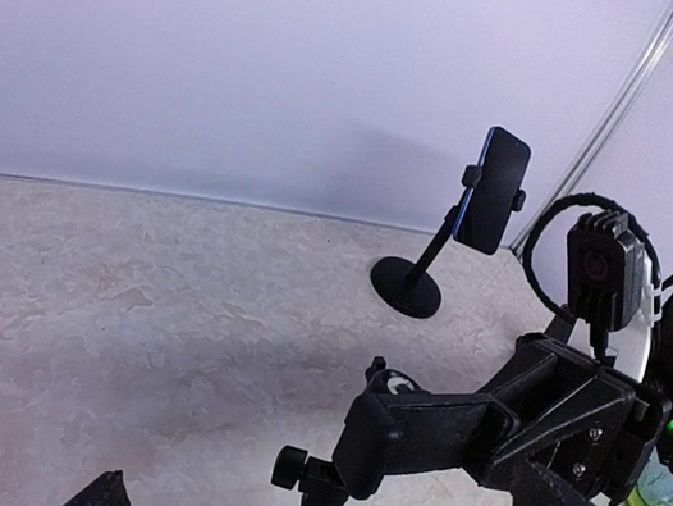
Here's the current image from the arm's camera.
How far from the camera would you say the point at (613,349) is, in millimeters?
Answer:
205 millimetres
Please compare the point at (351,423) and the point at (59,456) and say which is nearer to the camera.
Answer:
the point at (351,423)
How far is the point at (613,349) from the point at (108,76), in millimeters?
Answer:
569 millimetres
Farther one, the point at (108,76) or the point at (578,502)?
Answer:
the point at (108,76)
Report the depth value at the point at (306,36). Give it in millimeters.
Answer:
536 millimetres
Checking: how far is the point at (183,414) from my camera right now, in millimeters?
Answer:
362 millimetres
